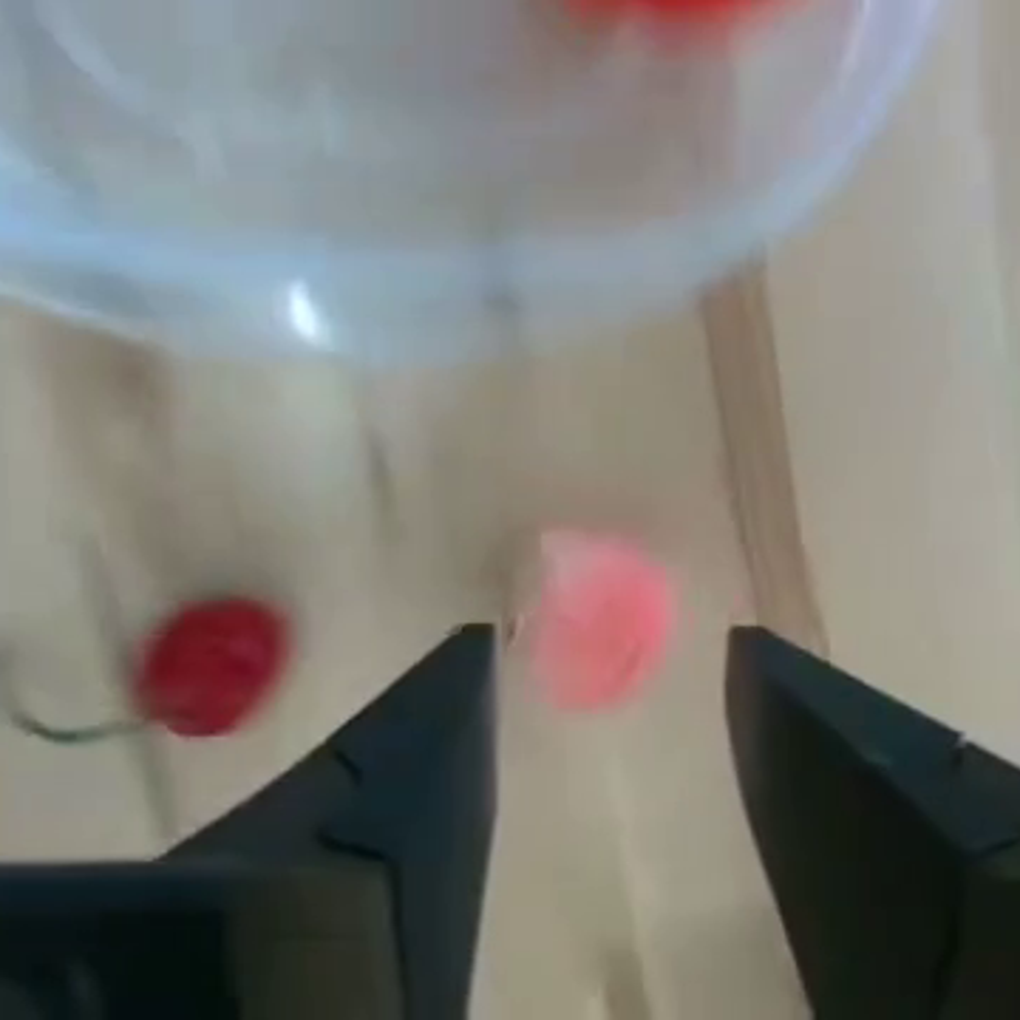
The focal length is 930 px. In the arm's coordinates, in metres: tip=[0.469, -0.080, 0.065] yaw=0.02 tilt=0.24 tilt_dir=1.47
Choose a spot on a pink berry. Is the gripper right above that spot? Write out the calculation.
Pink berry: at (596, 616)
Spot straight below the gripper: (593, 567)
Offset right in the image ≈ 0.001 m
Offset up in the image ≈ -0.010 m
Image right, in the arm's axes = (cos(yaw), sin(yaw)) = (cos(0.02), sin(0.02)) = (1.000, 0.020)
Image up, in the arm's axes = (-sin(yaw), cos(yaw)) = (-0.020, 1.000)
Move = offset right * image right + offset up * image up = 0.001 * (1.000, 0.020) + (-0.010) * (-0.020, 1.000) = (0.001, -0.010) m
New position = tip + move = (0.469, -0.080) + (0.001, -0.010) = (0.470, -0.090) m
Length of the move = sqrt(0.001^2 + (-0.010)^2) = 0.010 m
Lined up (within 0.02 m)? 0.010 < 0.02, so yes
